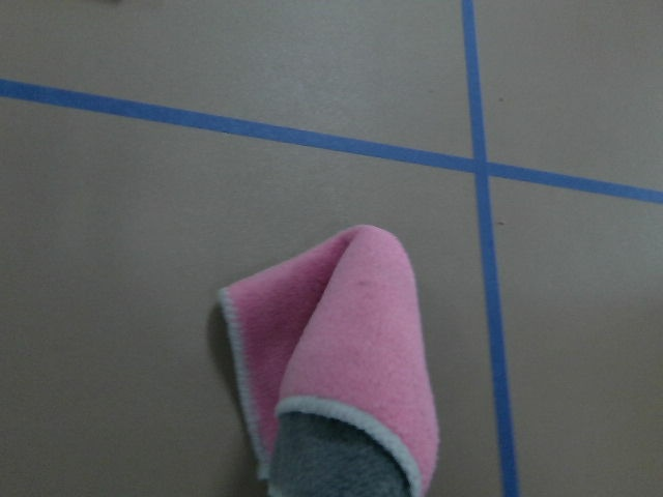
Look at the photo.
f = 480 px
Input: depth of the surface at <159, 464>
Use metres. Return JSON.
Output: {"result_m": 0.214}
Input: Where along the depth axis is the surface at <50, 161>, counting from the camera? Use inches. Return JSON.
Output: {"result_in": 9.5}
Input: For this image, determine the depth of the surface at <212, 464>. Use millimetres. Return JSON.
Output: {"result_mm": 220}
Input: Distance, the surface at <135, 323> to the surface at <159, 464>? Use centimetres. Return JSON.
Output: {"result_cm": 6.5}
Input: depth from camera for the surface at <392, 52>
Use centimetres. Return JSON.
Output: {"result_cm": 32.2}
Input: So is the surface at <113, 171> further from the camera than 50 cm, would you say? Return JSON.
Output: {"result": false}
